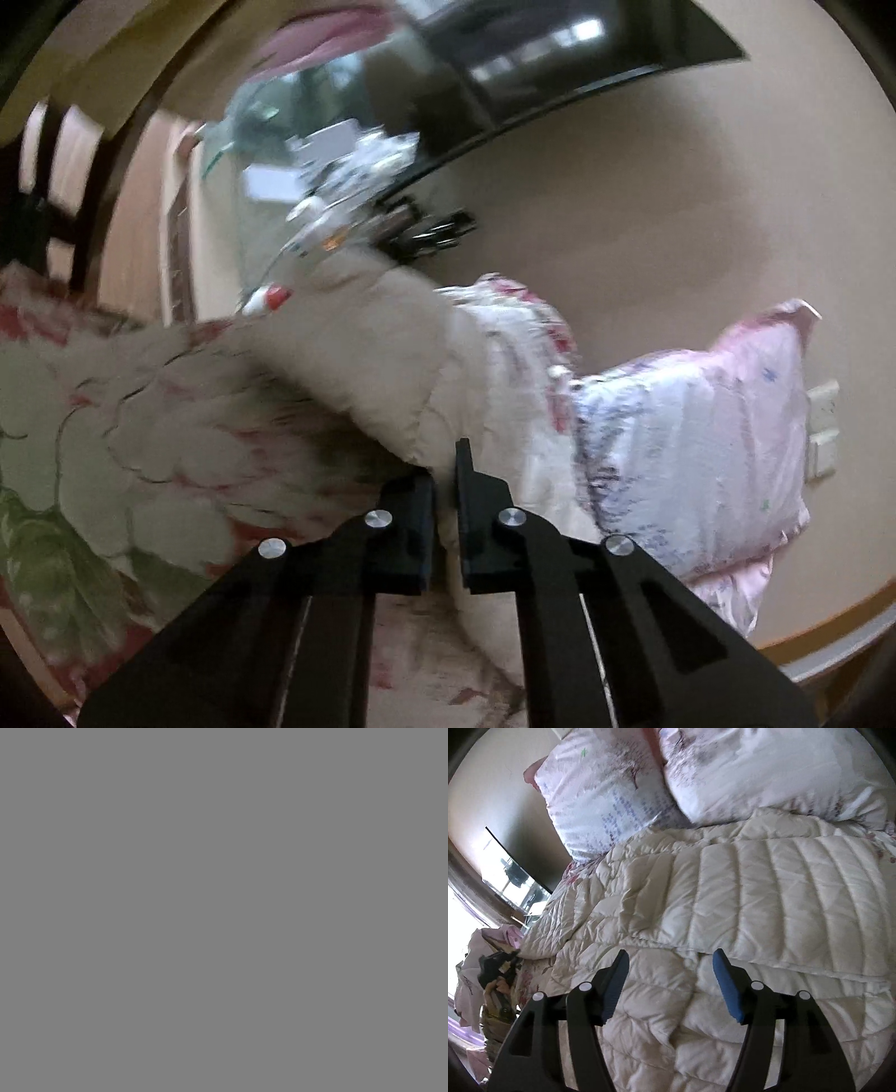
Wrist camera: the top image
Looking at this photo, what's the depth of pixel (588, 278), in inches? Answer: Somewhere near 20.7 in.
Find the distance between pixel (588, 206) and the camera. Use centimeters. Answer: Pixel (588, 206) sits about 50.1 cm away.
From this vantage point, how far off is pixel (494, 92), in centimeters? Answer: About 40.0 cm.
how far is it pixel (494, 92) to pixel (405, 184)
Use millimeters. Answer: About 210 mm.
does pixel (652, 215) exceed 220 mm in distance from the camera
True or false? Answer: true
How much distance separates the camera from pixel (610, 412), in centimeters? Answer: It's 39.6 cm away.
